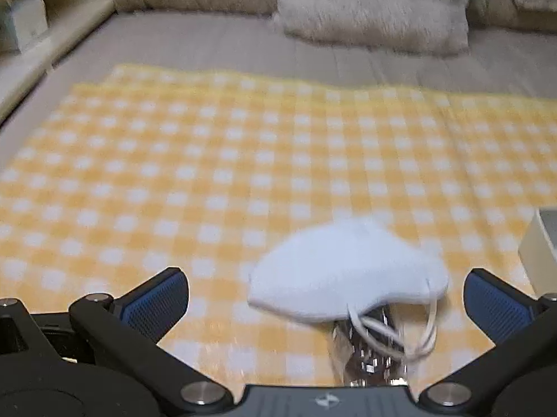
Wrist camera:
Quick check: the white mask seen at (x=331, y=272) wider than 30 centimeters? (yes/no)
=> No
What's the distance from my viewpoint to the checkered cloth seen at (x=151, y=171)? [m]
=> 0.396 meters.
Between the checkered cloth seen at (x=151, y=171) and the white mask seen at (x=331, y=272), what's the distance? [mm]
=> Just about 216 millimeters.
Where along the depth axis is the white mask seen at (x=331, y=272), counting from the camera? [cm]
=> Roughly 30.3 centimeters from the viewpoint.
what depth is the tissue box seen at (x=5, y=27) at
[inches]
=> The depth is 20.1 inches.
